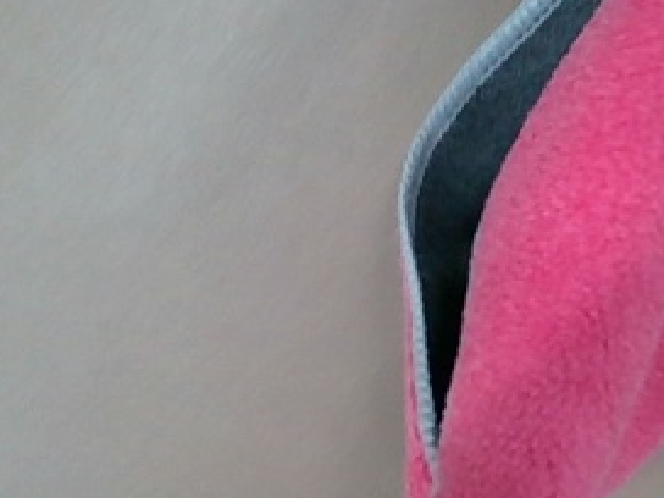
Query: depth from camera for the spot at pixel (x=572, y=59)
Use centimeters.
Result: Relative to the camera, the spot at pixel (x=572, y=59) sits at a depth of 17.4 cm.
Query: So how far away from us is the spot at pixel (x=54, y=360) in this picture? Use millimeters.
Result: The spot at pixel (x=54, y=360) lies at roughly 256 mm from the camera.
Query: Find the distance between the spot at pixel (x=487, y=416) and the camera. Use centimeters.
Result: The spot at pixel (x=487, y=416) is at a depth of 15.5 cm.
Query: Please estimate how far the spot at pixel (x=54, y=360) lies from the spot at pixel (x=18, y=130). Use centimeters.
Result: The segment joining the spot at pixel (x=54, y=360) and the spot at pixel (x=18, y=130) has a length of 6.0 cm.
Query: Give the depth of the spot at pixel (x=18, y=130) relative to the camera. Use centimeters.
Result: The estimated depth of the spot at pixel (x=18, y=130) from the camera is 23.9 cm.
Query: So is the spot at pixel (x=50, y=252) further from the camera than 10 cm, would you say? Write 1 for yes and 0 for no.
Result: 1
